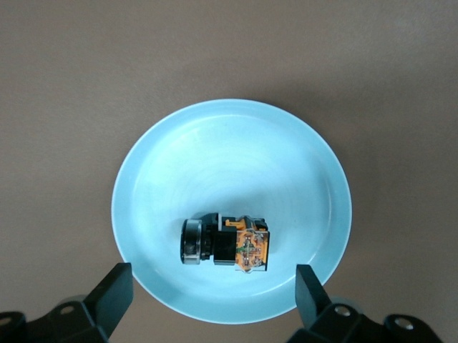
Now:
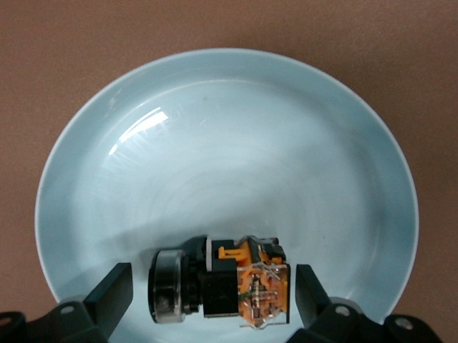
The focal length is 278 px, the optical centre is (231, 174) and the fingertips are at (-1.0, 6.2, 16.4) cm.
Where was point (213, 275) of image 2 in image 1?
[222, 233]
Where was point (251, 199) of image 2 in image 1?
[249, 191]
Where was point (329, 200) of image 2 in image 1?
[299, 196]
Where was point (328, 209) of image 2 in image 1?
[298, 202]
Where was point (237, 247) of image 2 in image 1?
[237, 221]
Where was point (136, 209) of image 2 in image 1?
[174, 190]
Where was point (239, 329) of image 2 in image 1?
[235, 272]
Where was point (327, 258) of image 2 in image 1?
[296, 234]
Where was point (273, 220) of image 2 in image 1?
[262, 206]
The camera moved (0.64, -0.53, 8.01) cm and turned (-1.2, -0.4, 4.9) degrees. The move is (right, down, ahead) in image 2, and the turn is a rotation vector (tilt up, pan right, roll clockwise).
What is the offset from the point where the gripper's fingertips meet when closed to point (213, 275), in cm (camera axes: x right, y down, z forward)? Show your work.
Same point in image 1: (222, 233)
Lens distortion: small
Without the rotation = (222, 233) rotated by (1.2, 0.4, -4.9) degrees = (229, 227)
Parallax in y = 227 − 275 = -48 px
Pixels from centre = 227 − 174 = 53 px
Depth = (focal length × move down − pixels from centre × move ahead) ÷ parallax = (278 × (-0.53) − 53 × 8.01) ÷ (-48) = (-147.34 − 424.53) ÷ (-48) = -571.87 ÷ (-48) = 11.9 cm
Right of the camera = (x − centre x) × depth ÷ focal length = (213 − 231) × 11.9 ÷ 278 = -0.8 cm
Down from the camera = (y − centre y) × depth ÷ focal length = (275 − 174) × 11.9 ÷ 278 = 4.3 cm
Offset = (right, down, depth) − fingertips = (-0.8, 4.3, 11.9) − (-1.0, 6.2, 16.4) = (0.2, -1.9, -4.5) cm
If I closed now, would that point be between the fingertips? no
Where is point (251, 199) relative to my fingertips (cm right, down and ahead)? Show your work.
Same point in image 1: (249, 191)
Lens distortion: small
Without the rotation = (249, 191) rotated by (1.2, 0.4, -4.9) degrees = (252, 183)
Parallax in y = 183 − 199 = -16 px
Pixels from centre = 183 − 174 = 9 px
Depth = (focal length × move down − pixels from centre × move ahead) ÷ parallax = (278 × (-0.53) − 9 × 8.01) ÷ (-16) = (-147.34 − 72.09) ÷ (-16) = -219.43 ÷ (-16) = 13.7 cm
Right of the camera = (x − centre x) × depth ÷ focal length = (251 − 231) × 13.7 ÷ 278 = 1.0 cm
Down from the camera = (y − centre y) × depth ÷ focal length = (199 − 174) × 13.7 ÷ 278 = 1.2 cm
Offset = (right, down, depth) − fingertips = (1.0, 1.2, 13.7) − (-1.0, 6.2, 16.4) = (2.0, -5.0, -2.7) cm
If I closed now, would that point be between the fingertips? no
